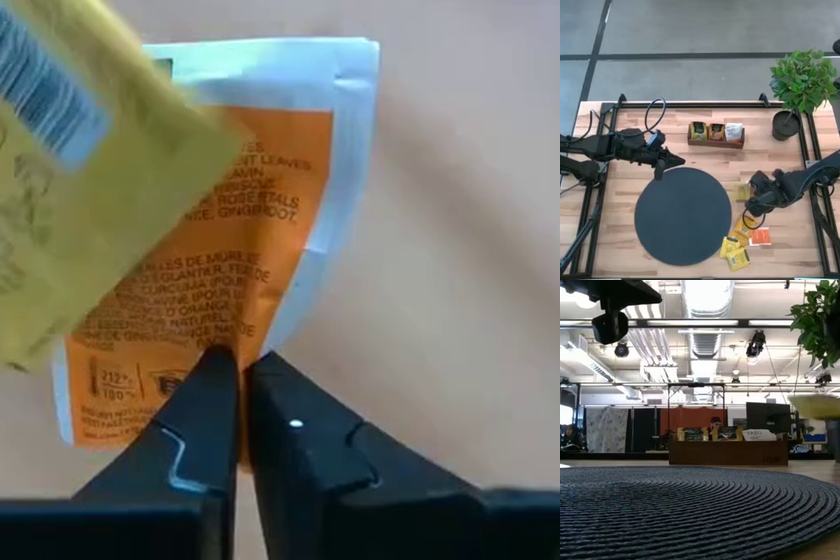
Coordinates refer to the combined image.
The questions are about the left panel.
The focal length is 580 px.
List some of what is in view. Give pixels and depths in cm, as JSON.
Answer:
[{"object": "orange-and-white sachet", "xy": [242, 214], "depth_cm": 9.6}, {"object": "yellow sachet", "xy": [15, 152], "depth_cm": 9.1}]

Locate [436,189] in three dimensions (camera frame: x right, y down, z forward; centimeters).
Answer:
(5.1, -3.0, 20.1)

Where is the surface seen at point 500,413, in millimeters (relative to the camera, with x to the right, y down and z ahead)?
(72, 44, 204)

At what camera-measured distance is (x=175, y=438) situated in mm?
69

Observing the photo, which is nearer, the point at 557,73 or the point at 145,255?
the point at 145,255

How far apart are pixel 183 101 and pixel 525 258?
156 millimetres

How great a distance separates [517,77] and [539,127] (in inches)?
0.72

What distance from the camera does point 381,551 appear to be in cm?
5.3

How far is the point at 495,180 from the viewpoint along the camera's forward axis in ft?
0.673

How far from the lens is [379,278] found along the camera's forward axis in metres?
0.197

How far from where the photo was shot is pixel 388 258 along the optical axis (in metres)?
0.198

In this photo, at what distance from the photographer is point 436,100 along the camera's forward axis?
0.202m

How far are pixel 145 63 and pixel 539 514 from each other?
75 millimetres

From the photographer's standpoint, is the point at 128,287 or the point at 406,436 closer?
the point at 128,287

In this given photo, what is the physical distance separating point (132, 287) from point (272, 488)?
42 millimetres

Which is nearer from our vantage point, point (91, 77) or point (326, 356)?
point (91, 77)

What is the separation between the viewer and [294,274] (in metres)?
0.097

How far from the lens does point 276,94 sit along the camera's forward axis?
88mm
